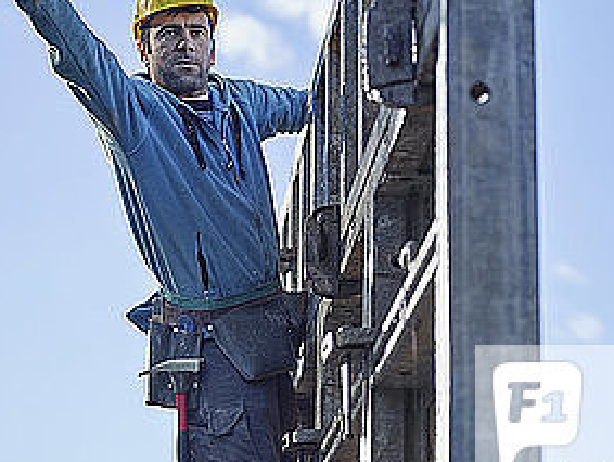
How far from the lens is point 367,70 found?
2739mm

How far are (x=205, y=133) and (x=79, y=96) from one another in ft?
1.56

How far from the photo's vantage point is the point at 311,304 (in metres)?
4.44

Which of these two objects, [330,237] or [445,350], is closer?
[445,350]

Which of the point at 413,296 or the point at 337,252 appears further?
the point at 337,252

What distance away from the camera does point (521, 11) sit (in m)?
2.38

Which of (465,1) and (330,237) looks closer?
(465,1)

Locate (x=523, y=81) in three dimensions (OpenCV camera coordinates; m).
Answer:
(0.32, -0.22, 2.35)

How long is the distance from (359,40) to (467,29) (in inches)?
56.0

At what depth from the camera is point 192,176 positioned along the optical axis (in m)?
4.37

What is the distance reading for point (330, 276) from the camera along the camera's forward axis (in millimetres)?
3859

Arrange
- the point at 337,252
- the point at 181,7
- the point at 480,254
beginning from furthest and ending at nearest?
the point at 181,7
the point at 337,252
the point at 480,254

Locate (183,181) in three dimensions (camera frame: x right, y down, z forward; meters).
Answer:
(-0.33, -0.13, 4.33)

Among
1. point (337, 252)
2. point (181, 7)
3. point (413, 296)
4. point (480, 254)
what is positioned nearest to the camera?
point (480, 254)

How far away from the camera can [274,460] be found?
13.8 ft

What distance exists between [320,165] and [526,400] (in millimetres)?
2470

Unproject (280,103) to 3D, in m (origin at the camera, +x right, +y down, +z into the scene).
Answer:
(-0.08, -0.39, 4.93)

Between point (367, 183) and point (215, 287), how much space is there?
100 centimetres

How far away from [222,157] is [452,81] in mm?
2163

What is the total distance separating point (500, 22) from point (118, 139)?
1.99 meters

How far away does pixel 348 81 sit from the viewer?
408cm

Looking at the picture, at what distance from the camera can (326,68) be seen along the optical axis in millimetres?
4559

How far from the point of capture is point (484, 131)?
233cm
